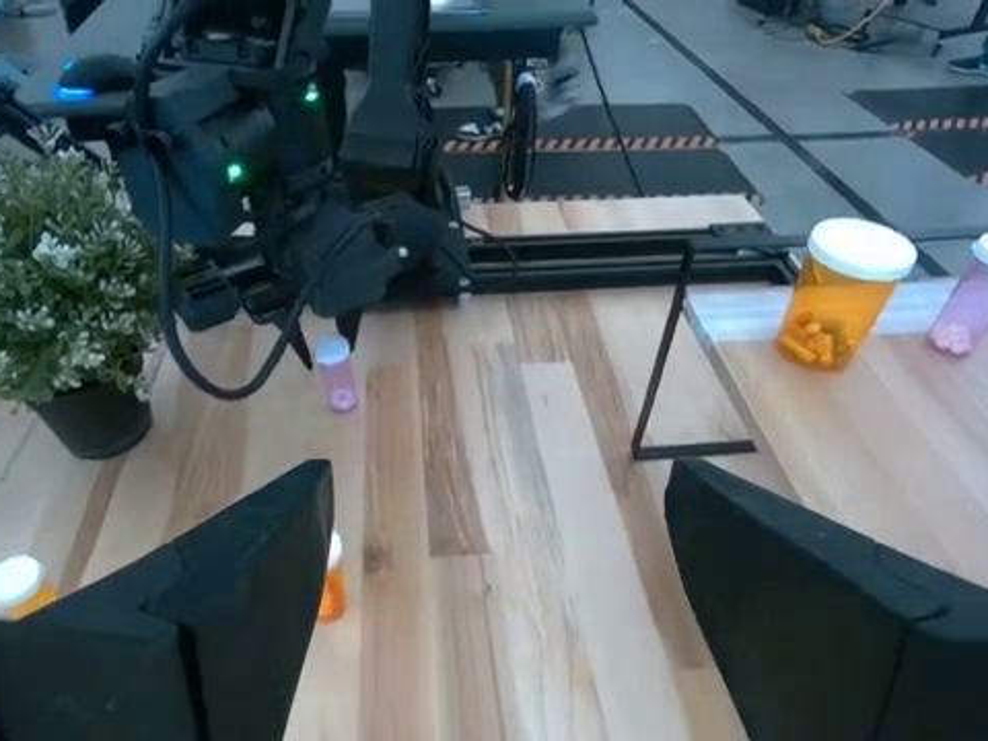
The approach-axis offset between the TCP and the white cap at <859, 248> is 0.219 m.
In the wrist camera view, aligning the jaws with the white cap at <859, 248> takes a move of 0.188 m right and 0.001 m up.
